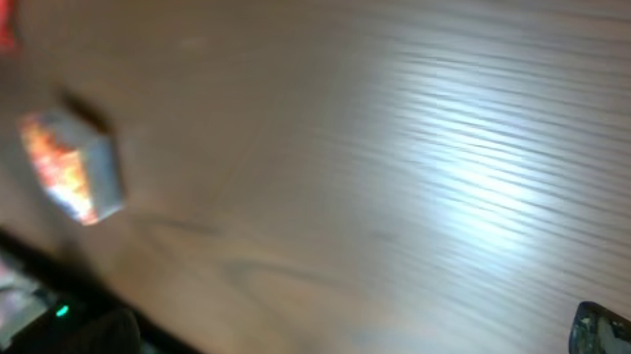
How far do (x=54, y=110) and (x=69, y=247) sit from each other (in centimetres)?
23.6

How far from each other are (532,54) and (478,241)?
8.1 cm

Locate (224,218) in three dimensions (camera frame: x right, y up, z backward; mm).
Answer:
(-57, -27, -277)

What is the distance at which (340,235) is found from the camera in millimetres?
223

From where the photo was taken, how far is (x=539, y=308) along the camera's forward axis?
17.6cm

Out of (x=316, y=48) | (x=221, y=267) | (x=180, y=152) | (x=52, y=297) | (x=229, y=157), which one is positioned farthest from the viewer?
(x=52, y=297)

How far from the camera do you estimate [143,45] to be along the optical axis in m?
0.231

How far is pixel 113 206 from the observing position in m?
0.337

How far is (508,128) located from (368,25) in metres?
0.062

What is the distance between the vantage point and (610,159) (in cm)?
13.0

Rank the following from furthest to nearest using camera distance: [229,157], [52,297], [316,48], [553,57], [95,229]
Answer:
[52,297] → [95,229] → [229,157] → [316,48] → [553,57]

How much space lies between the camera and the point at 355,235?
0.217m

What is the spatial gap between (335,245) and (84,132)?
0.611 ft

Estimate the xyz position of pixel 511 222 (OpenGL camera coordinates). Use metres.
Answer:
(0.077, -0.018, -0.162)

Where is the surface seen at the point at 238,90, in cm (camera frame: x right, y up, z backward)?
(-3.6, 4.1, -20.9)

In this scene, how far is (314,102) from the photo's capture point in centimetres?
18.6

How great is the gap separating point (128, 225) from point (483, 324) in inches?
11.33

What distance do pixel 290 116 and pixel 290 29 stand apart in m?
0.040

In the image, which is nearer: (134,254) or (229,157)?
(229,157)

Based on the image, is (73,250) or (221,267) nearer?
(221,267)

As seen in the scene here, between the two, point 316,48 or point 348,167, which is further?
point 348,167

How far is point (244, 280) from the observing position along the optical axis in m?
0.307

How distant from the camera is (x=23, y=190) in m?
0.467
